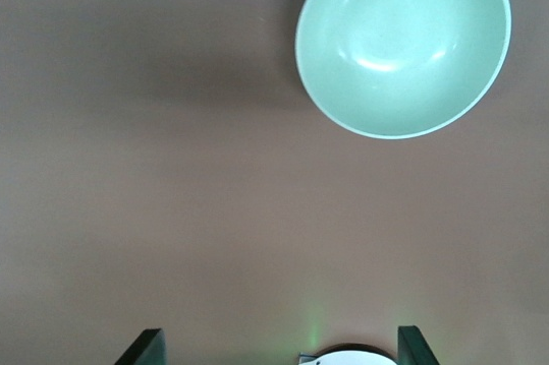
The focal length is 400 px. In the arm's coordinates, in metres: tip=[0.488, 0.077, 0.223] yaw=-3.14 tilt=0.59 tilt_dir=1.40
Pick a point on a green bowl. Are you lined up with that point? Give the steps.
Green bowl: at (403, 40)
Going straight down, the gripper lands at: (322, 92)
Error right in the picture ≈ 0.061 m
Error up in the picture ≈ 0.048 m
Picture right, in the arm's axes = (cos(yaw), sin(yaw)) = (cos(-3.14), sin(-3.14)) = (-1.000, -0.002)
Picture up, in the arm's axes = (-sin(yaw), cos(yaw)) = (0.002, -1.000)
Move = error right × picture right + error up × picture up = 0.061 × (-1.000, -0.002) + 0.048 × (0.002, -1.000) = (-0.061, -0.048) m
Target = tip + move = (0.488, 0.077) + (-0.061, -0.048) = (0.427, 0.029) m
Distance to move = √((-0.061)² + (-0.048)²) = 0.078 m
Lined up (within 0.02 m)? 0.078 ≥ 0.02, so no
